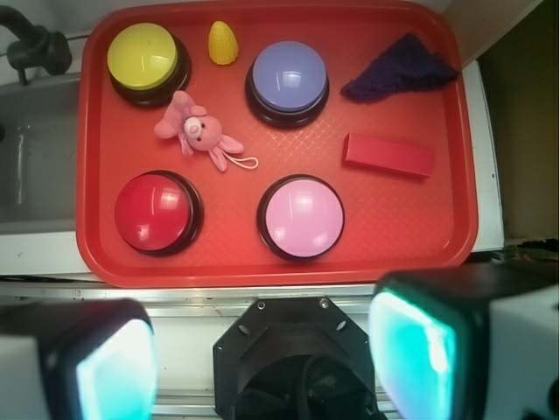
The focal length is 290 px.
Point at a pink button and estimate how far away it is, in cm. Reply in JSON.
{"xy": [300, 217], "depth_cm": 27.3}
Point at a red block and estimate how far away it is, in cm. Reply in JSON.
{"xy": [388, 155], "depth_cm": 29.6}
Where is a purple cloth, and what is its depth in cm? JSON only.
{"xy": [401, 68], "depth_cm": 30.0}
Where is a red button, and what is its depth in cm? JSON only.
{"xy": [156, 212], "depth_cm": 26.7}
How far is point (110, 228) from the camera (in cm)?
30.3
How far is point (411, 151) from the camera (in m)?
0.297
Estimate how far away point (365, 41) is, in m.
0.312
